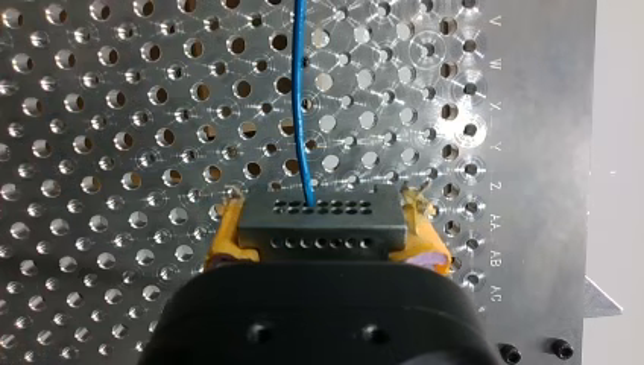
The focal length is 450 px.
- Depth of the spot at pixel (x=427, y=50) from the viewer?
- 22.2 cm.
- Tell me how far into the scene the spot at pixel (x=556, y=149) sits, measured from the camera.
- 23.5 cm.
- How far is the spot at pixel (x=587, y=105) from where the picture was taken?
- 23.0 cm.
